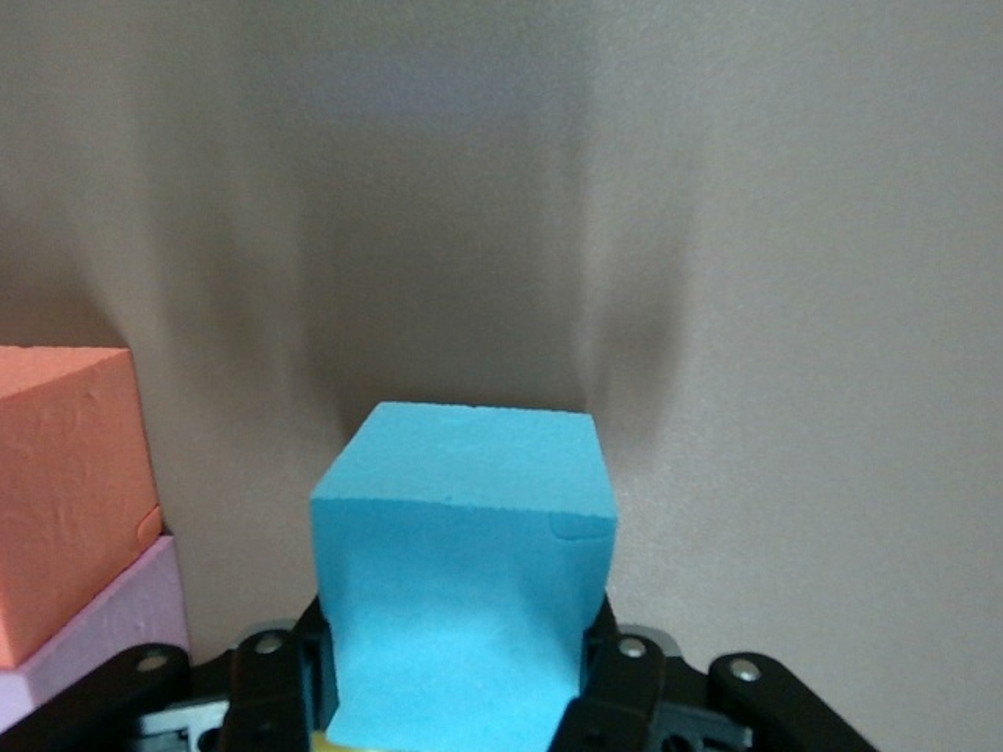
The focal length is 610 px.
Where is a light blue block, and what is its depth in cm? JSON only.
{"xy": [464, 520], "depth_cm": 11.4}
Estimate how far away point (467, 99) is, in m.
0.153
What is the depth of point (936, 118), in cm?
14.8
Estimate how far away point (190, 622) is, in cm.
20.5
